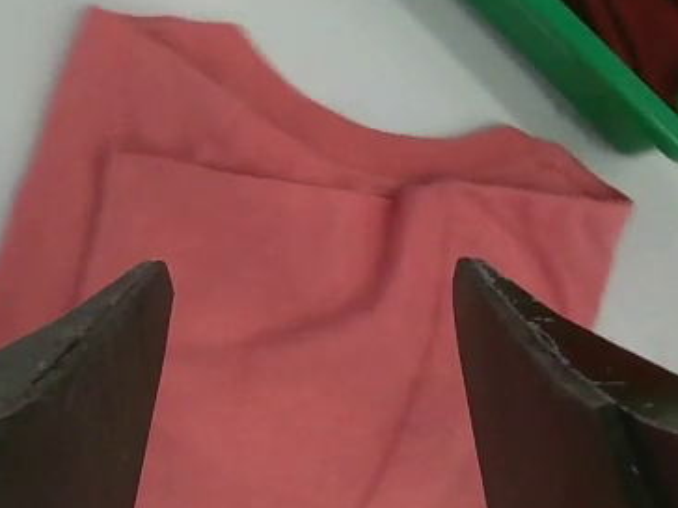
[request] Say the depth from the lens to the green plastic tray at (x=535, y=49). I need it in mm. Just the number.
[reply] 344
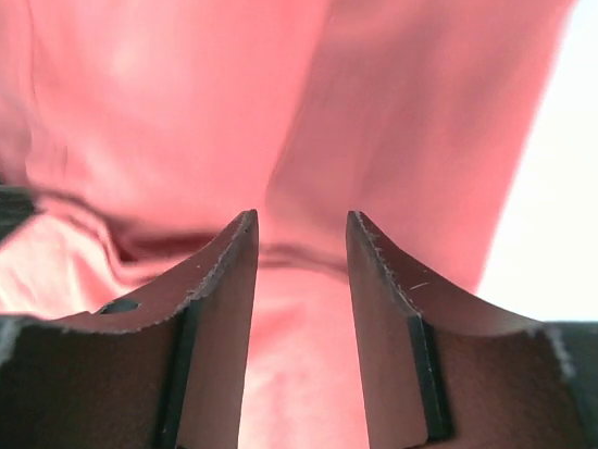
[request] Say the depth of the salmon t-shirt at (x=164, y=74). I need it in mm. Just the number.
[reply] 197
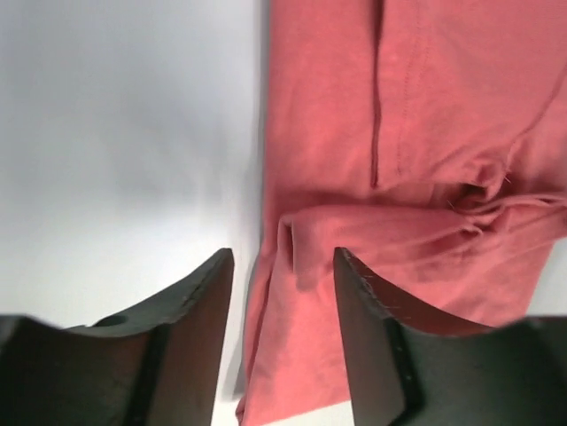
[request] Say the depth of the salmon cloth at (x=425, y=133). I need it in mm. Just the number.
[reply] 196
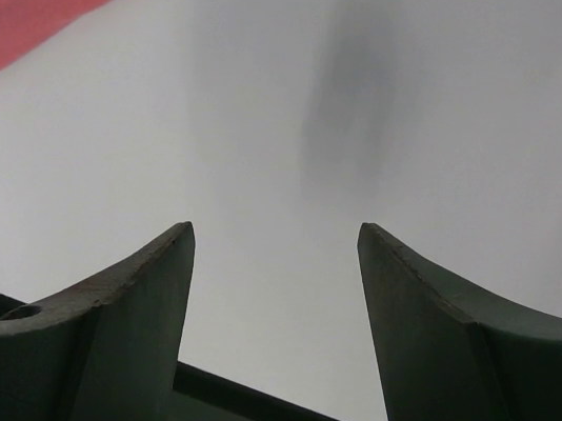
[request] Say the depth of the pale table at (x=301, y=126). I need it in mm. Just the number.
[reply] 269
